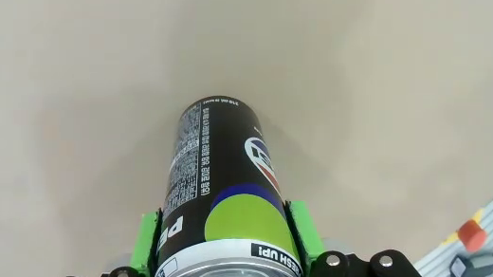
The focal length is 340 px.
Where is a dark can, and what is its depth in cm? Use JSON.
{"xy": [228, 276], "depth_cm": 10.1}
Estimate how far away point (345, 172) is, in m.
0.256
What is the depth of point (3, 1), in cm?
19.8
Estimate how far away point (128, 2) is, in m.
0.203
